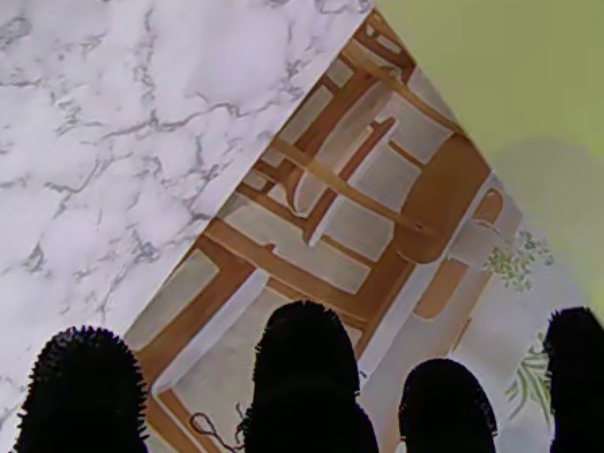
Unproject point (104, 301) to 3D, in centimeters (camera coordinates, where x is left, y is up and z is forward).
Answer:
(9.4, -3.6, 41.0)

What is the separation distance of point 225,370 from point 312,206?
6.15 inches

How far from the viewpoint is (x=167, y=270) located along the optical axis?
0.469 metres

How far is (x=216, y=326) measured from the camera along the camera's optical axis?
63.4cm

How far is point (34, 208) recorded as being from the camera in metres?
0.300

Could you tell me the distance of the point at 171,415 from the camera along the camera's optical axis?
0.607 m

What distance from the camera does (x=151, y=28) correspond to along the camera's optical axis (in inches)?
11.40

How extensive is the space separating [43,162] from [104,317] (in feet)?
0.507

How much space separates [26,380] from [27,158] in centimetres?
15.0

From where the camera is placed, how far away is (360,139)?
0.712 m

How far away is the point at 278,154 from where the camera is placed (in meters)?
0.689

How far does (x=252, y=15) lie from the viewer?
355mm

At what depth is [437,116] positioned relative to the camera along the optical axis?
0.732m

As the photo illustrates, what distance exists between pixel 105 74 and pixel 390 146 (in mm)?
460

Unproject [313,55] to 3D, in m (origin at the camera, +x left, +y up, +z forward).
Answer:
(-0.008, 0.105, 0.460)

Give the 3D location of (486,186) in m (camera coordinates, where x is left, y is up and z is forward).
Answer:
(-0.177, 0.037, 0.695)
